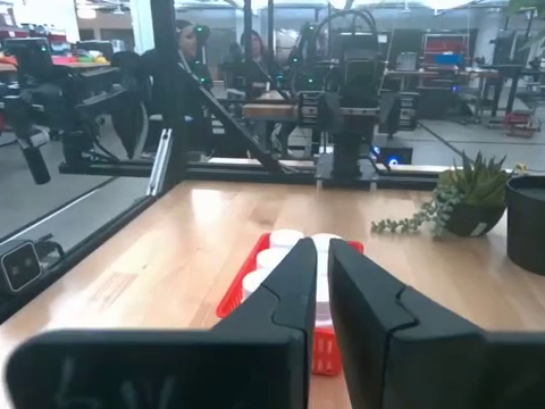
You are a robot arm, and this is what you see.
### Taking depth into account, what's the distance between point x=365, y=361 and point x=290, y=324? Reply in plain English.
The distance is about 2.2 cm.

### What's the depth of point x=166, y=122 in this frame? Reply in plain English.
Depth: 74.8 cm.

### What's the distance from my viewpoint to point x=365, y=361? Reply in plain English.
About 7.1 cm from the camera.

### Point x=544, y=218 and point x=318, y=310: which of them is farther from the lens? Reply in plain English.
Point x=544, y=218, I'd say.

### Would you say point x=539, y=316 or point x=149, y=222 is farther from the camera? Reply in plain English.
Point x=149, y=222.

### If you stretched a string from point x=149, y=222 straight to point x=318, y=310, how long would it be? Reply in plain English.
My estimate is 38.1 cm.

